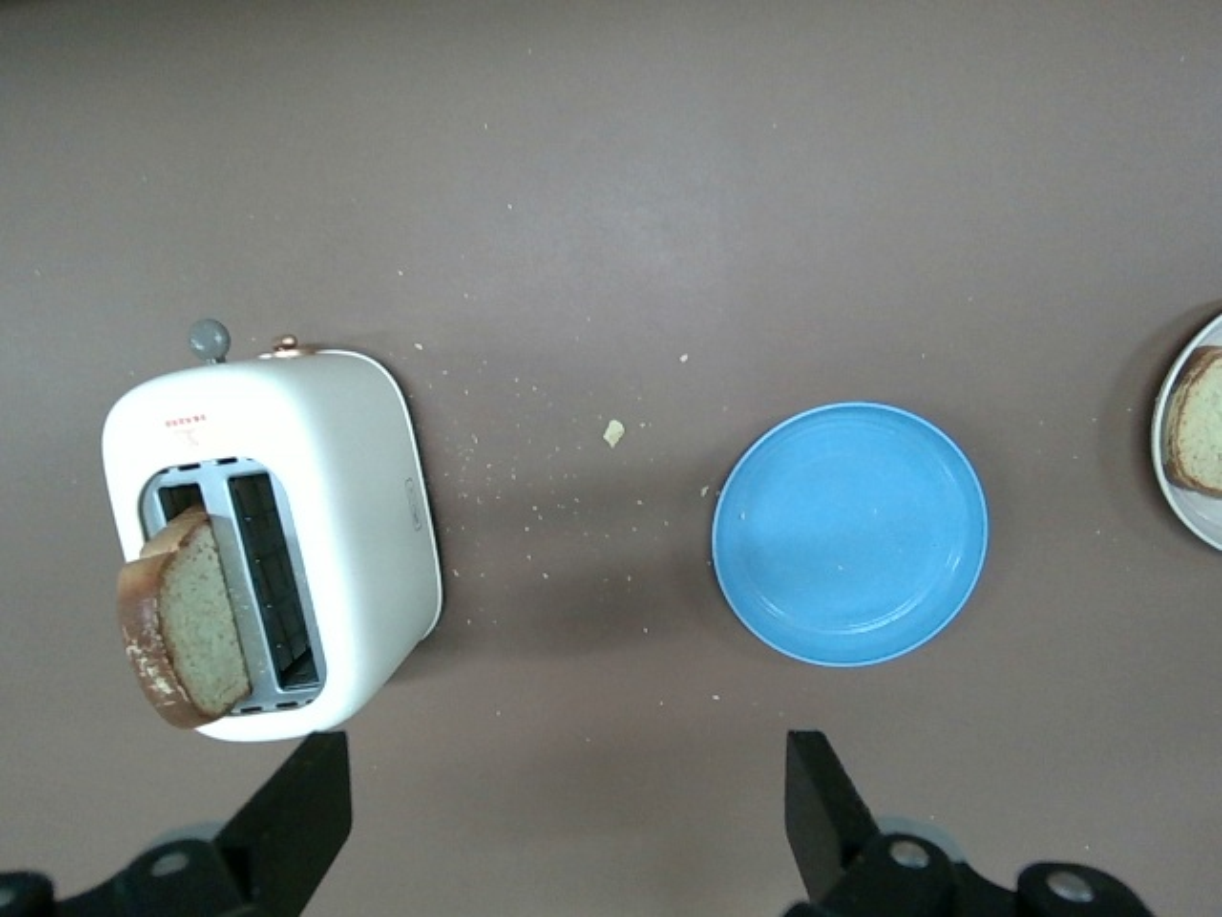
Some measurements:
So between the plate near x=850, y=520 and the slice, which one is the smaller item in reality?
(A) the plate
(B) the slice
B
Seen from the wrist camera, is moving the toaster toward the plate near x=850, y=520 a move to the right or to the left?
(A) left
(B) right
B
right or left: where does the plate near x=850, y=520 have to go to get to the slice?
(A) right
(B) left
B
Taking the slice as the reference, is the plate near x=850, y=520 farther or closer from the camera's point of view?
(A) farther
(B) closer
A
